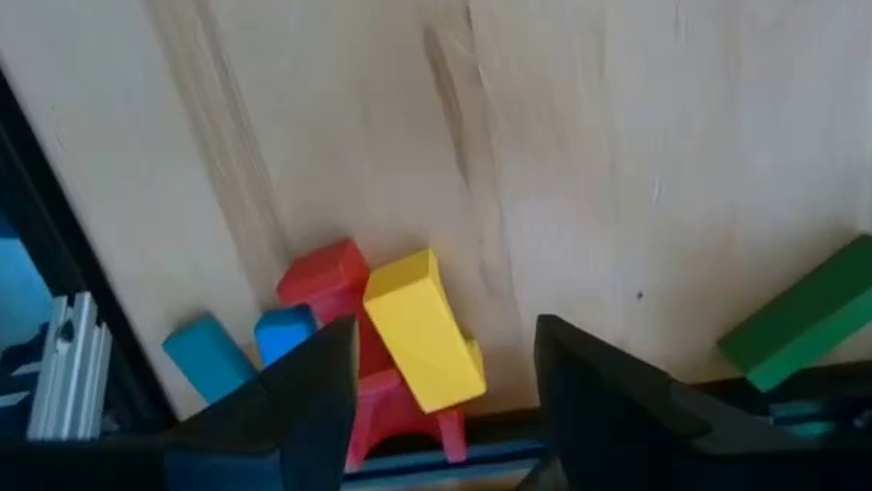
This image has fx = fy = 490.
Query: If the arm swaps the places of the green block located at (816, 309) and the yellow block located at (424, 331), which way does the yellow block located at (424, 331) travel in the image, right or left?
Result: right
Query: Would shifting the gripper slightly rightward, as seen by the camera, bring it nearer to the green block located at (816, 309)?
Result: yes
